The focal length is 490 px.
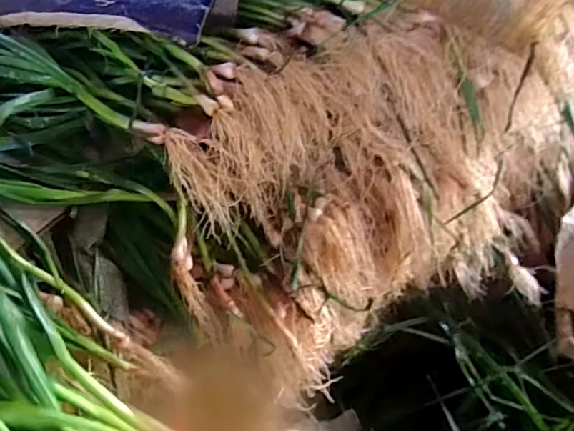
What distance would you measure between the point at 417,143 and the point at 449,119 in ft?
0.139

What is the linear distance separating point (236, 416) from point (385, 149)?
0.324 m

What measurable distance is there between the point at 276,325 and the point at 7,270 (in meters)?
0.263

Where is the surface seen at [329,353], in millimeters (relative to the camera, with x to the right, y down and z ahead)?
(53, 192, 698)

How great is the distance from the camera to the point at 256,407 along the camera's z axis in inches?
19.69

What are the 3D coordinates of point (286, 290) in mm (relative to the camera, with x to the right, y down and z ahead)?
(-5, 77, 511)

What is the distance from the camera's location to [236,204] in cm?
52.8

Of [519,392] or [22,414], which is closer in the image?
[22,414]

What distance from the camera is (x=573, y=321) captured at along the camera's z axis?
726 mm

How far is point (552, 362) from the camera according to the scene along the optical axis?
0.721 m

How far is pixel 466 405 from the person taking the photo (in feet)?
2.284

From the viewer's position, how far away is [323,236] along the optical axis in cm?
52.6

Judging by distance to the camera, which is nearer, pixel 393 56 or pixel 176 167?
pixel 176 167

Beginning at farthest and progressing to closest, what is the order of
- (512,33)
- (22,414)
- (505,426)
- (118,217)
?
(505,426) → (118,217) → (512,33) → (22,414)

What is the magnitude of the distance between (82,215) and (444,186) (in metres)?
0.425

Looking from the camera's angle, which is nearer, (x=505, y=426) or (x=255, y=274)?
(x=255, y=274)

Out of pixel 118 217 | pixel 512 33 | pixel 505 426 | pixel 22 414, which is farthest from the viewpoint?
pixel 505 426

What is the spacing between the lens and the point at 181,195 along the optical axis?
498 mm

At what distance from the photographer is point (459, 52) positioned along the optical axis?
1.790ft

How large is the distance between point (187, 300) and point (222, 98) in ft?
0.700

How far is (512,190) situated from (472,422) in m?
0.353

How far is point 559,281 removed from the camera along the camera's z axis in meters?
0.749

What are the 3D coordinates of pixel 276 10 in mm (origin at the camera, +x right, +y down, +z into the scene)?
(-16, -255, 601)
